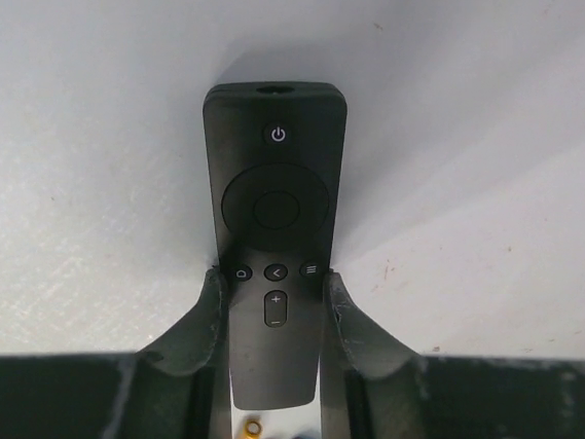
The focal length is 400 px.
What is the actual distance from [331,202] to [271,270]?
0.106ft

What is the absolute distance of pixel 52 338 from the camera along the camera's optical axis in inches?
6.17

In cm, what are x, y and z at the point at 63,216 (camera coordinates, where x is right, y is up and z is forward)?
(-7.3, 0.1, 12.6)

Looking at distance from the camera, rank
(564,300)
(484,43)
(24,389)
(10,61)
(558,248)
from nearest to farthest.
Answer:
(24,389) < (10,61) < (484,43) < (558,248) < (564,300)

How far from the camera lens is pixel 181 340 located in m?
0.09

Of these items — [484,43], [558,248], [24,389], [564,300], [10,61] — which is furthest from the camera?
[564,300]

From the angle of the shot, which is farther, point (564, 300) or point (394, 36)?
point (564, 300)

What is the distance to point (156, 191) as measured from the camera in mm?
127

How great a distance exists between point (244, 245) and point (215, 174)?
2.7 cm

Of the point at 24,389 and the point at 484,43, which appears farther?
the point at 484,43

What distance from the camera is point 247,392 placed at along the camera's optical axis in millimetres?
176

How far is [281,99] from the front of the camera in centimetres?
10.7

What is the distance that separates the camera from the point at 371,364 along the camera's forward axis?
2.94 inches

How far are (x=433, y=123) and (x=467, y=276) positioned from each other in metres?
0.08

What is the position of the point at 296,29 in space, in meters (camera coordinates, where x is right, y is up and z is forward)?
(0.001, 0.051, 0.107)

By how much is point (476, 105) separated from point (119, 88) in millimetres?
109

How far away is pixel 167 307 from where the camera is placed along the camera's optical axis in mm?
158

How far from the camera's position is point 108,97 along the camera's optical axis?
0.355 ft

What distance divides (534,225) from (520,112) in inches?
2.25

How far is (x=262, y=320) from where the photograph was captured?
0.15m

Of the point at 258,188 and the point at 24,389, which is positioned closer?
the point at 24,389

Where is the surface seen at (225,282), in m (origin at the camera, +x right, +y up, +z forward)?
(-0.023, -0.021, 0.137)

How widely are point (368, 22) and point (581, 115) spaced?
3.49 inches
